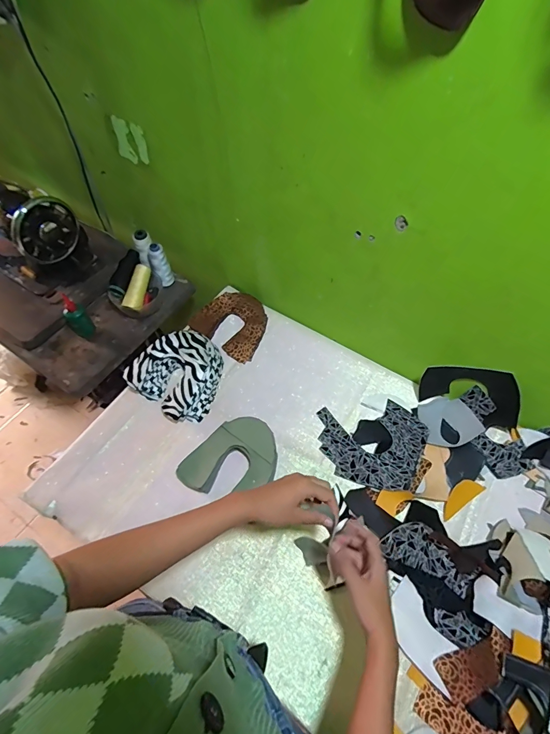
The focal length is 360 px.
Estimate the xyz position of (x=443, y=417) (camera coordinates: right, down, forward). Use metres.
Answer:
(0.339, 0.102, 0.735)

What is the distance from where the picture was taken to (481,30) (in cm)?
34.3

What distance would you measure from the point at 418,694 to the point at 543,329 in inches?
22.00

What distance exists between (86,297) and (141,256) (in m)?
0.167

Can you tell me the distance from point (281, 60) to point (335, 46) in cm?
8.0

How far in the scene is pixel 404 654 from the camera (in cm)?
53.3

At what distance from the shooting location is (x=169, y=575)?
589mm

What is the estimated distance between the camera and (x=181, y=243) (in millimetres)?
988

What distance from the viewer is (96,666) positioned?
8.29 inches

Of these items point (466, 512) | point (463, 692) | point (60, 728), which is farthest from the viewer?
point (466, 512)

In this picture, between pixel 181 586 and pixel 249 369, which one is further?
pixel 249 369

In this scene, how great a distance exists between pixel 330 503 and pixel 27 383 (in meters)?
1.546

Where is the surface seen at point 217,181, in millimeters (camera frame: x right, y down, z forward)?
(-112, -360, 707)

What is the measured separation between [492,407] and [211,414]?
54.9 cm

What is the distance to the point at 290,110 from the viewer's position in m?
0.511

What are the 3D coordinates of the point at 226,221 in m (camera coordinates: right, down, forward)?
(-0.107, -0.318, 0.796)

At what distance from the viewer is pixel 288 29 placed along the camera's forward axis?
0.434m

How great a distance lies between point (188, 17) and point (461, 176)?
42.2 cm

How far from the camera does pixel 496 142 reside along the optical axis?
16.01 inches

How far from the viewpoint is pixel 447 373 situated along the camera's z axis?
709 millimetres

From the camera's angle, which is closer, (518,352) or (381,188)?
(381,188)

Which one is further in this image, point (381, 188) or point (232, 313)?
point (232, 313)

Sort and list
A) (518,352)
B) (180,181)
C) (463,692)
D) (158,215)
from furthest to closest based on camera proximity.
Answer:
(158,215) → (180,181) → (518,352) → (463,692)
